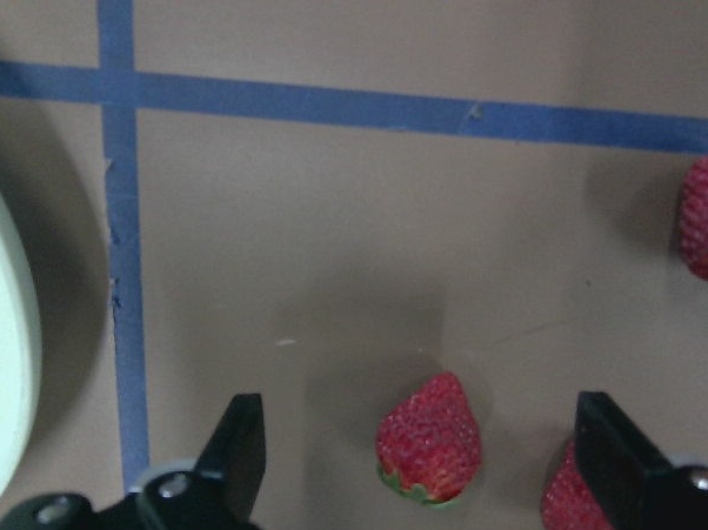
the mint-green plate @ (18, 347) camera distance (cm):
16
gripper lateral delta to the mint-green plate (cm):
left 12
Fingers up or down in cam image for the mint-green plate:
up
